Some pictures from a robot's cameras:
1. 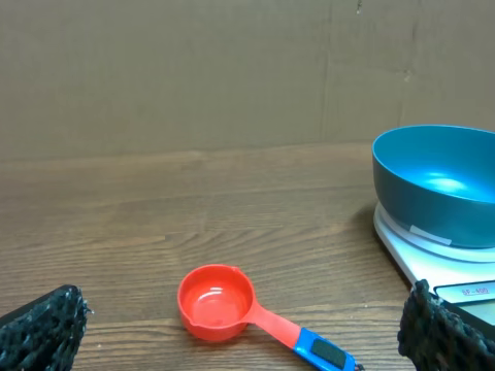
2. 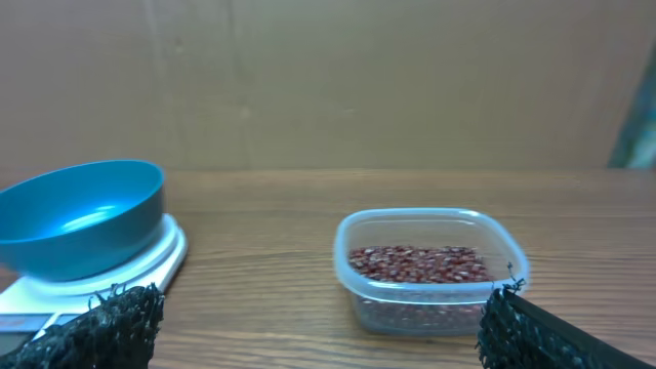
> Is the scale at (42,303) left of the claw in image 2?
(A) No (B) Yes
(B)
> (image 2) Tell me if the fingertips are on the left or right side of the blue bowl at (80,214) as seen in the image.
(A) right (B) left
(A)
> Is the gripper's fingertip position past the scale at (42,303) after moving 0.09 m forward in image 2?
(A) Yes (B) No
(B)
